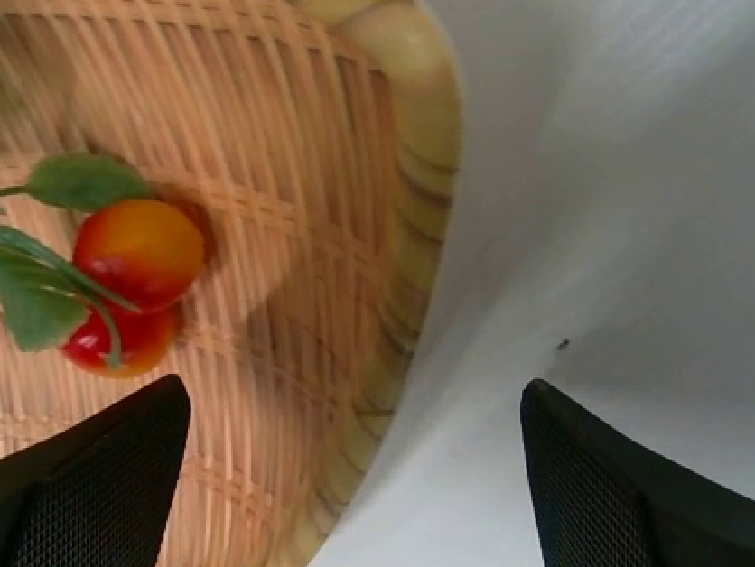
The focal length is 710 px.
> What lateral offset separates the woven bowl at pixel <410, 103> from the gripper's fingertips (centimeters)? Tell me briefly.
Maybe 1.0 centimeters right.
